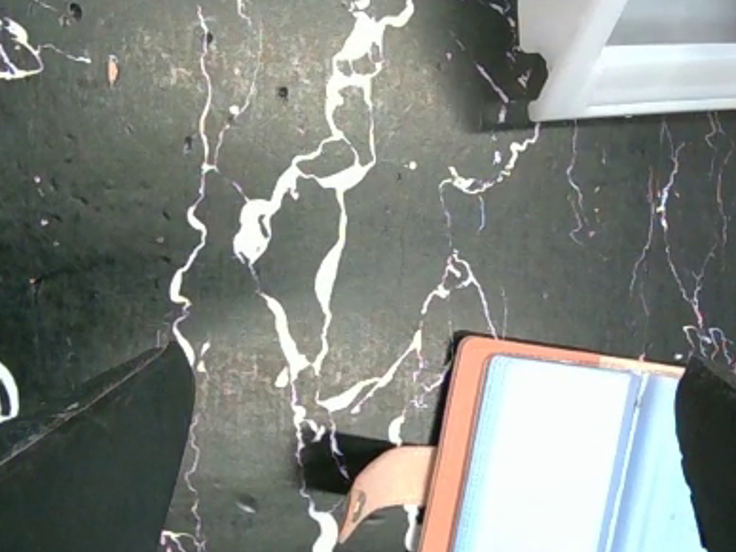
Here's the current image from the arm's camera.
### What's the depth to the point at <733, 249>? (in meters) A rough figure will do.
0.32 m

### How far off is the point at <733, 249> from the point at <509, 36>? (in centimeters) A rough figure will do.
13 cm

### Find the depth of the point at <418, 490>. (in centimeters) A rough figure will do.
29 cm

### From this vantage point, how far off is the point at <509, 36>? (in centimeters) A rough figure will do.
28 cm

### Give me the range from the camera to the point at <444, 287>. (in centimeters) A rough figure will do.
29 cm

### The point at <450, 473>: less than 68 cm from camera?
Yes

